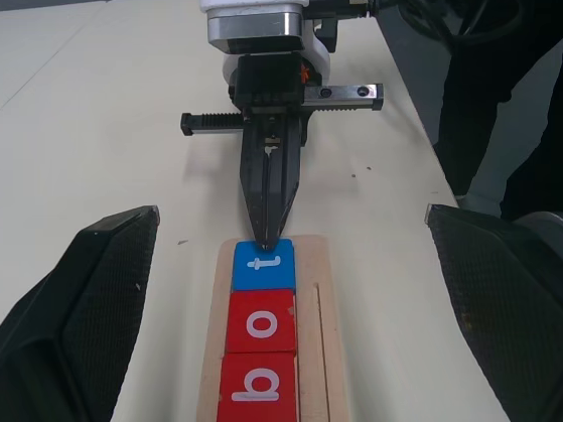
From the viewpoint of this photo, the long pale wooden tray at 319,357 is 17.6 centimetres away.
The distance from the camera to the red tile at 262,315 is 18.1 centimetres.
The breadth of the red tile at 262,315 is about 3.0 centimetres.
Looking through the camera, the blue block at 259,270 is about 19.8 centimetres away.
